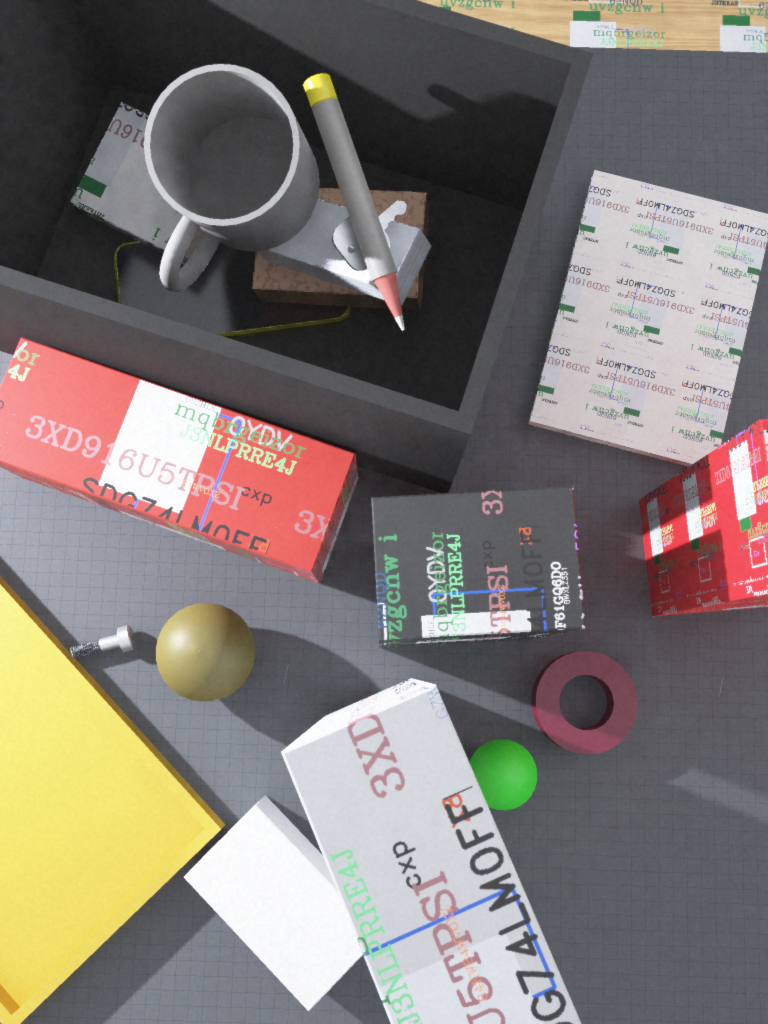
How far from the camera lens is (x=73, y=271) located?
670 millimetres

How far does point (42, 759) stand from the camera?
625mm

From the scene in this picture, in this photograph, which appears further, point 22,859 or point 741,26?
point 741,26

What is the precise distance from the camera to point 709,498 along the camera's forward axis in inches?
20.33

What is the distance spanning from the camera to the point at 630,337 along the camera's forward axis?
2.160 ft

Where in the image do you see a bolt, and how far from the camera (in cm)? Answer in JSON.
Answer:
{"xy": [107, 643], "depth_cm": 62.7}

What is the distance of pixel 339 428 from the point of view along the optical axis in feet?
1.851

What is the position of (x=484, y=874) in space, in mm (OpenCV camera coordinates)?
(33, 118, 343)

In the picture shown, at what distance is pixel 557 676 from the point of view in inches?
24.31

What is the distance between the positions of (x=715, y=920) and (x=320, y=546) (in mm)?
320

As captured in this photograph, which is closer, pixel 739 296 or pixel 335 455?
pixel 335 455

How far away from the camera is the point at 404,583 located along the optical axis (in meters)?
0.480

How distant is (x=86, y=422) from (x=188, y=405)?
0.187 feet

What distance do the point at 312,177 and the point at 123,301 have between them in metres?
0.164

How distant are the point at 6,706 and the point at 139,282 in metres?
0.272

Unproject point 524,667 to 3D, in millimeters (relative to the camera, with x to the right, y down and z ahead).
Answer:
(85, 94, 637)

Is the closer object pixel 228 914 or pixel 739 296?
pixel 228 914

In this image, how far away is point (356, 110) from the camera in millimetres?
622
